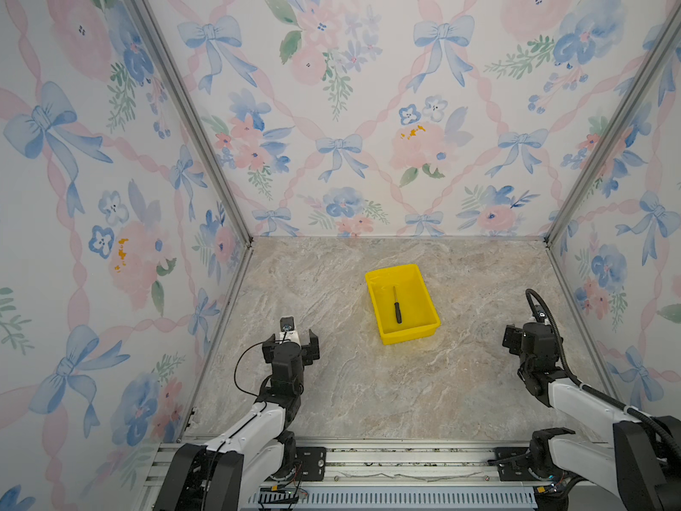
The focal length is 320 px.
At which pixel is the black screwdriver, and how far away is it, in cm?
(397, 304), 102.6 cm
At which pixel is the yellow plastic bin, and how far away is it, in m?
(420, 318), 0.988 m
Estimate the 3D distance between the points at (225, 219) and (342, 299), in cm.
50.7
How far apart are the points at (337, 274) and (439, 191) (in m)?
0.456
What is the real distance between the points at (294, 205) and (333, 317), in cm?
43.6
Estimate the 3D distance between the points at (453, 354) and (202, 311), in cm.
76.7
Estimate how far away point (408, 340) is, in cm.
95.5
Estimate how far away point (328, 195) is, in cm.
111.5
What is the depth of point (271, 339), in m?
0.822
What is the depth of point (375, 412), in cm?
83.6
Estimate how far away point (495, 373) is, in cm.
89.9
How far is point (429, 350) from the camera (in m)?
0.944
